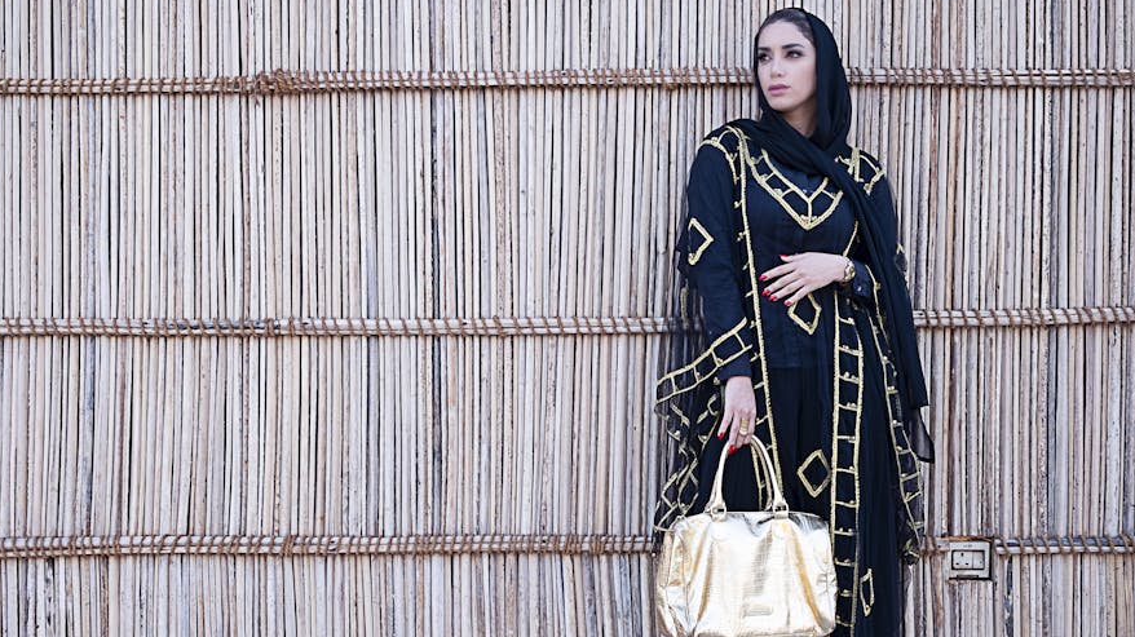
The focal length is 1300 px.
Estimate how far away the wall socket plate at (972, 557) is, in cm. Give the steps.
Edge pixels: (947, 559), (992, 559)
Actual size ≈ 10.5 cm
Size in the image = 992 - 947 = 45 px
Depth = focal length · actual size / size in the image = 1300 · 10.5 / 45 = 303.3 cm
